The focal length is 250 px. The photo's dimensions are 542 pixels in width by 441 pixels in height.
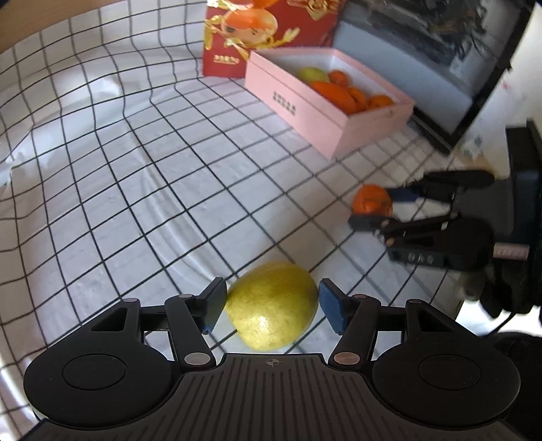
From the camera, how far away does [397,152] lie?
34.5cm

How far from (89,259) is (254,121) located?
25.8 centimetres

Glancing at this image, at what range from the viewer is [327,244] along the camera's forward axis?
237 mm

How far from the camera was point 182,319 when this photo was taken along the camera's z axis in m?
0.080

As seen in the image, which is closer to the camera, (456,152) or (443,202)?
(443,202)

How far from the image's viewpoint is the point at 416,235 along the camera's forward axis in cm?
16.8

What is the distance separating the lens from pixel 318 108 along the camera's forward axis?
0.886 ft

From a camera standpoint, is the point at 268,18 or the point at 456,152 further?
the point at 456,152

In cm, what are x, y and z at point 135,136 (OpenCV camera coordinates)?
(-17.1, -10.9, 27.3)

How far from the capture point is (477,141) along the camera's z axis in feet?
1.413

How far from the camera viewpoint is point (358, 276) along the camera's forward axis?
0.224 meters

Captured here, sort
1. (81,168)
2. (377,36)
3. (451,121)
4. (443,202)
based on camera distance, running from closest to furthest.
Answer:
(443,202), (81,168), (451,121), (377,36)

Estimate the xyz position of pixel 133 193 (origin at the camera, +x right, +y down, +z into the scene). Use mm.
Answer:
(-140, -30, 231)

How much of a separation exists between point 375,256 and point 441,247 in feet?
0.308

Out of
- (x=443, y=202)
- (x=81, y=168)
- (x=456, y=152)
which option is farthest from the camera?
(x=456, y=152)

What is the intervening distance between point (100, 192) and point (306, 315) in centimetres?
23.6

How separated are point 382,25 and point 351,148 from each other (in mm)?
389

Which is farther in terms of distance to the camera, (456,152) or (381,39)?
(456,152)

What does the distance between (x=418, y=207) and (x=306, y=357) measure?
29.6cm

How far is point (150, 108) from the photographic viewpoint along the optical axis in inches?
12.09

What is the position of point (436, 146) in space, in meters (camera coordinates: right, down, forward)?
(0.303, -0.140, 0.378)

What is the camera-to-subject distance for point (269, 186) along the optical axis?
26.3 centimetres

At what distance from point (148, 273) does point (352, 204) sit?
0.713ft
